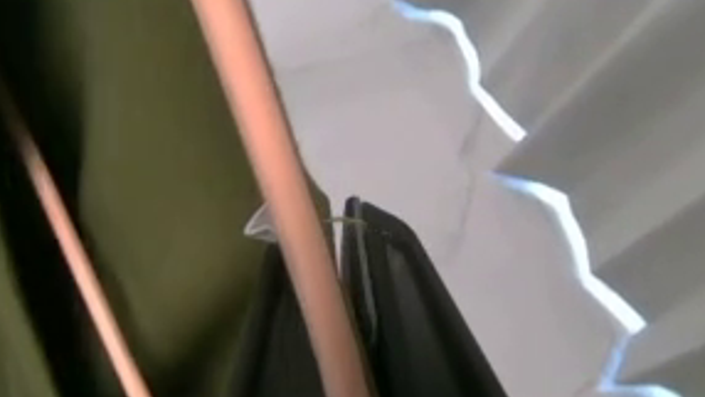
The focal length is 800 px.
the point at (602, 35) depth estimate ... 1.33 metres
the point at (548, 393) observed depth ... 1.32 metres
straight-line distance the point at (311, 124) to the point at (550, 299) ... 0.51 metres
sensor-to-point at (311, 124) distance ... 1.40 metres
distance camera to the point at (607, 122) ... 1.34 metres
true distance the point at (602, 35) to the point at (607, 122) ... 0.14 metres
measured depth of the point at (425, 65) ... 1.57 metres
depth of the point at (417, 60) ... 1.57 metres
